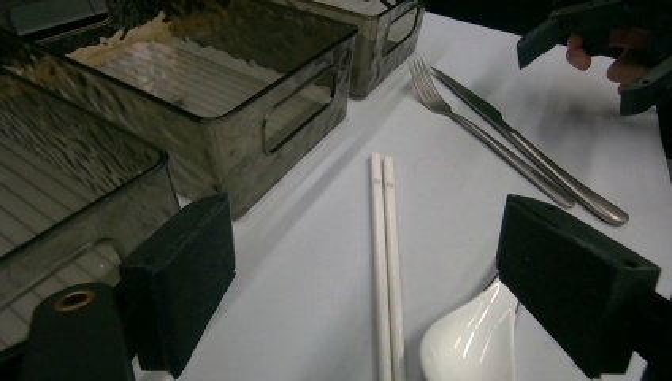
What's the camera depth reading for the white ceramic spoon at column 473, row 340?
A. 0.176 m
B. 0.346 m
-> A
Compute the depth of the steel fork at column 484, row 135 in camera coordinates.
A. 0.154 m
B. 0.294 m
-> B
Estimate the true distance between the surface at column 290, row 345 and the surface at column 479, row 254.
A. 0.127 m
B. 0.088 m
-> A
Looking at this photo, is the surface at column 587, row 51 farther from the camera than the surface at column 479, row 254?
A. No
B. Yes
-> B
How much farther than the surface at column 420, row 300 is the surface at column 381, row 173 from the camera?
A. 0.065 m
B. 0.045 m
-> A
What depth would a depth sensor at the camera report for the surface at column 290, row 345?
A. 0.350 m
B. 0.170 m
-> B
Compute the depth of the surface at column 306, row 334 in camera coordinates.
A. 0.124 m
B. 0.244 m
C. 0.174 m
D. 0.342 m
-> C
